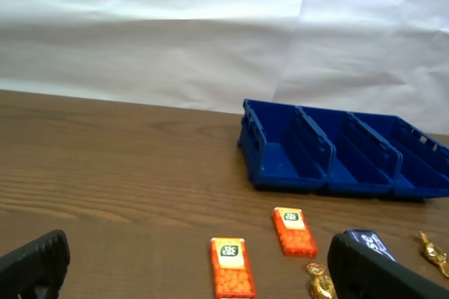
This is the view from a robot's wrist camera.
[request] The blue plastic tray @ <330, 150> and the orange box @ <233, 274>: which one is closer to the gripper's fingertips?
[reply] the orange box
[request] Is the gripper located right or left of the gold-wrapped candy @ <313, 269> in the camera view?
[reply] left
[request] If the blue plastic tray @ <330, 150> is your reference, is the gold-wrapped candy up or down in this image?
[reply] down
